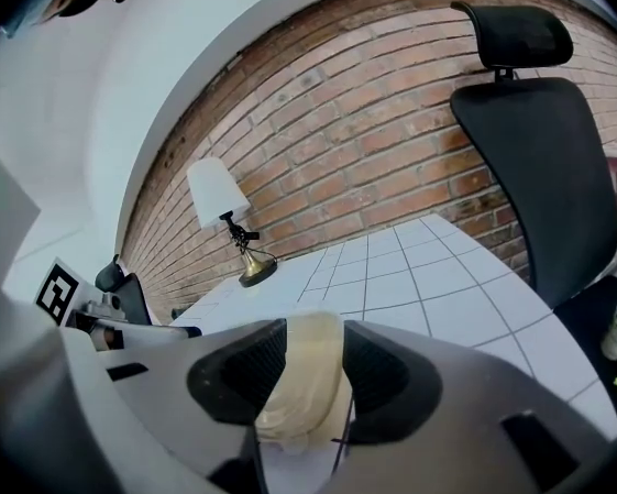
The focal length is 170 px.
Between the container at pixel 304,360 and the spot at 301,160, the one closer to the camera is the container at pixel 304,360.
